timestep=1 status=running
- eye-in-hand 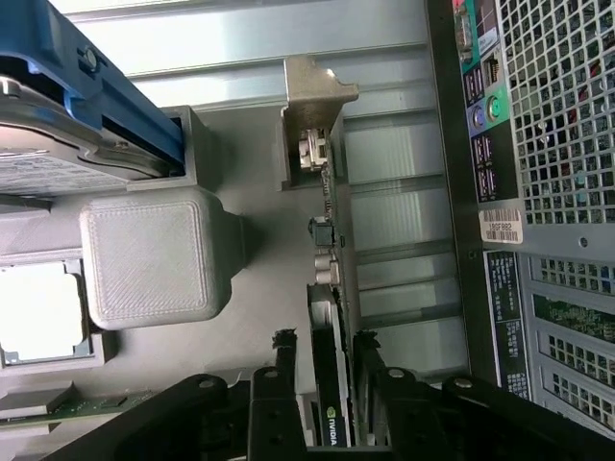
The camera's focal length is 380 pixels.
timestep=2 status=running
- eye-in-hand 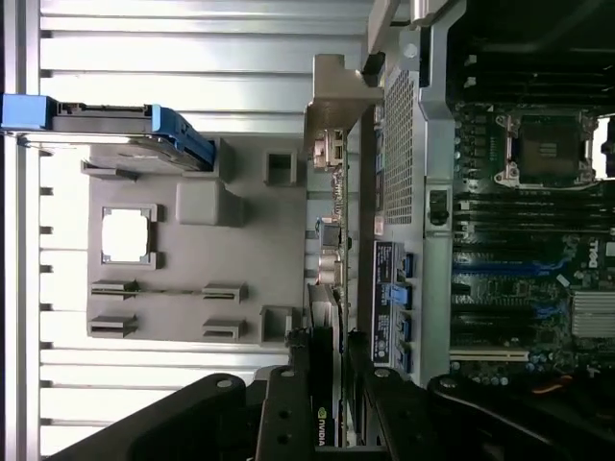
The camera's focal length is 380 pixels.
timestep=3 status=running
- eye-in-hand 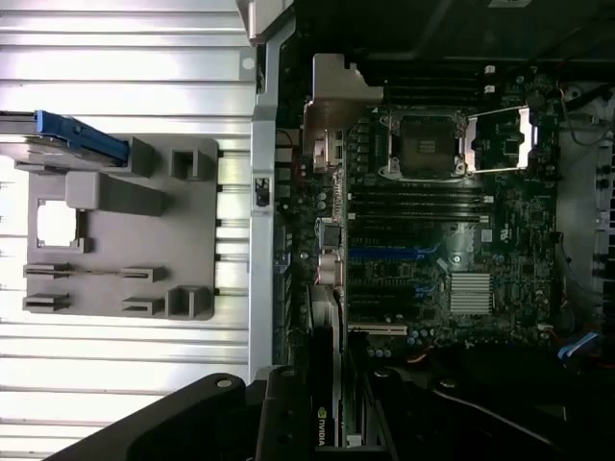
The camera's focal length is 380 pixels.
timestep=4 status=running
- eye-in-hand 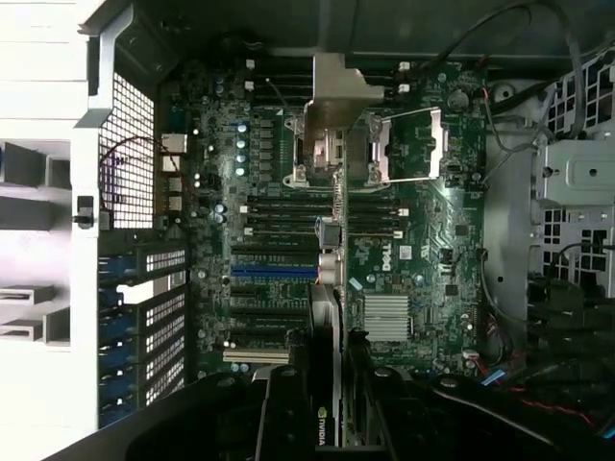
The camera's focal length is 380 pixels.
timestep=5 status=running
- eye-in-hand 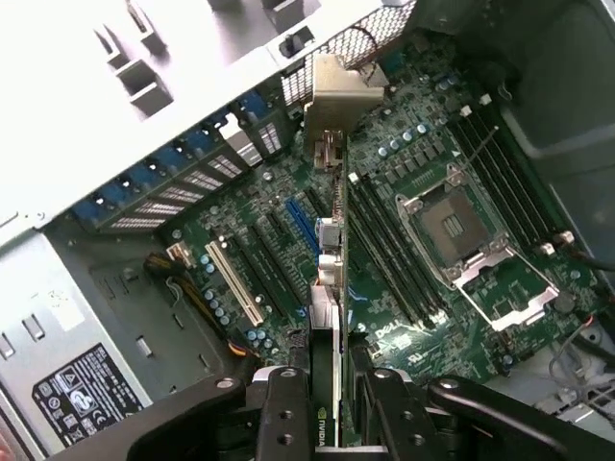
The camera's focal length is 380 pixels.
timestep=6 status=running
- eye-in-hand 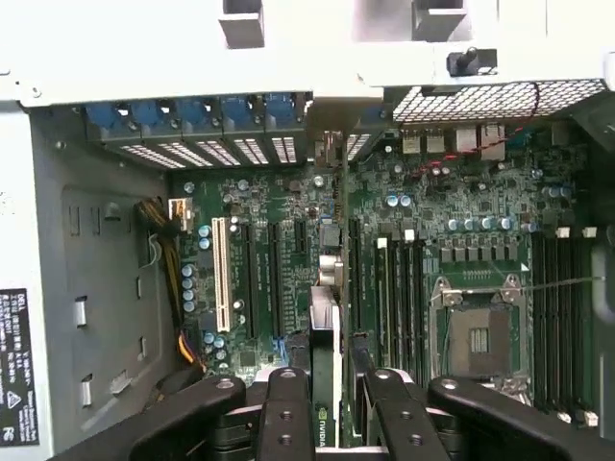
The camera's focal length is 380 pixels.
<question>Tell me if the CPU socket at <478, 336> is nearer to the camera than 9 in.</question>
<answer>no</answer>
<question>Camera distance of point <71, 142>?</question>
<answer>roughly 7 in</answer>
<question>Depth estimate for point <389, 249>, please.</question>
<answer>roughly 11 in</answer>
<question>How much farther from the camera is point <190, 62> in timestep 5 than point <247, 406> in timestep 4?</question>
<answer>11 in</answer>
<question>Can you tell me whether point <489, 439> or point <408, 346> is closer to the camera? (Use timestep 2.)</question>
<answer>point <489, 439></answer>
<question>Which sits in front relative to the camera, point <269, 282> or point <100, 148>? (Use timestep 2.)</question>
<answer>point <100, 148></answer>
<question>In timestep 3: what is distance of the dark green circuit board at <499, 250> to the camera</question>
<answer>roughly 16 in</answer>
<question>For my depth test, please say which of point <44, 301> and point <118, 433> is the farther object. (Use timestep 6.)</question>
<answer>point <44, 301></answer>
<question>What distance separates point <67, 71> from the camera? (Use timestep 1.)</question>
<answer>roughly 3 in</answer>
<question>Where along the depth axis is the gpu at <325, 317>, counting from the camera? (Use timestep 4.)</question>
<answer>roughly 6 in</answer>
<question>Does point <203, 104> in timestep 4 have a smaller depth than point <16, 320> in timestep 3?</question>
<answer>yes</answer>
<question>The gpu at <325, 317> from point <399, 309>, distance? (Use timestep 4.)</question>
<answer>roughly 9 in</answer>
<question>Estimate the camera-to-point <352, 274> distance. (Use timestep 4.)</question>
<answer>roughly 15 in</answer>
